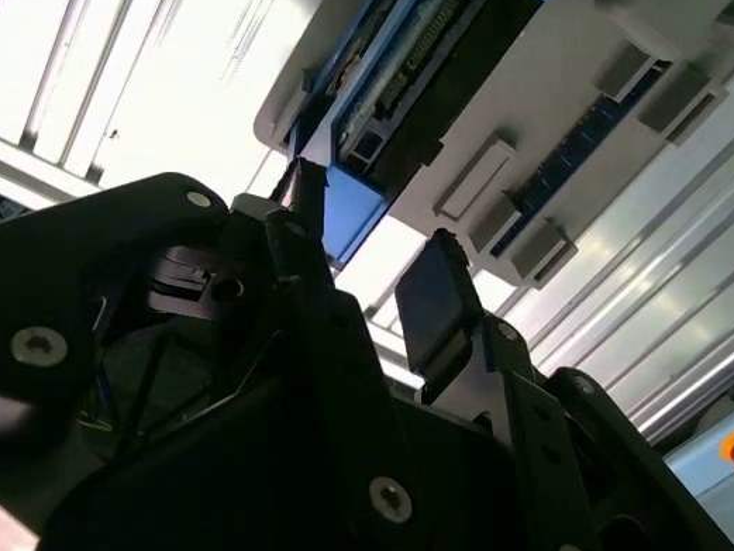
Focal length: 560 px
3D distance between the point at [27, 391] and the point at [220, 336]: 5 centimetres
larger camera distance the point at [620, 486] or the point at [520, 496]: the point at [620, 486]
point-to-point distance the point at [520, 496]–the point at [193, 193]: 8 centimetres
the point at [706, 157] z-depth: 35 centimetres
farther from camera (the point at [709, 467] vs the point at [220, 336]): the point at [709, 467]
